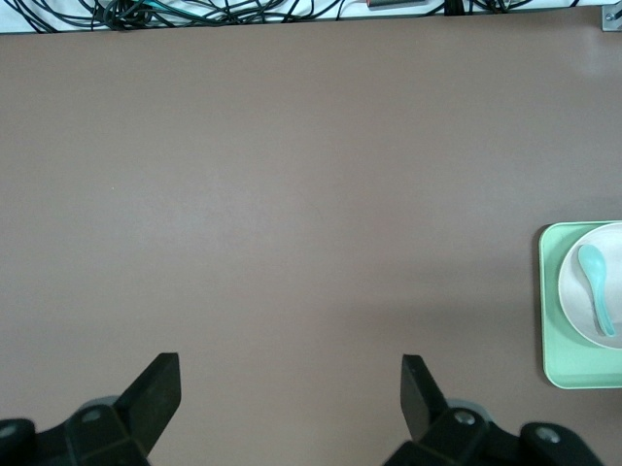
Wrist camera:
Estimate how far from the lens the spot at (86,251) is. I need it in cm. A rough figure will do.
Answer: About 62 centimetres.
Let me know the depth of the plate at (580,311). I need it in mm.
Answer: About 586 millimetres.
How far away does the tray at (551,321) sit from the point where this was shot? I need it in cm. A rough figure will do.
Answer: About 59 centimetres.
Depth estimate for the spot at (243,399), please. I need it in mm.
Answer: About 614 millimetres.
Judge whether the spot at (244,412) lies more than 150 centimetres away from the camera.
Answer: No.
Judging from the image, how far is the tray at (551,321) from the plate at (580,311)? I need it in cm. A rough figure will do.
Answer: About 5 centimetres.
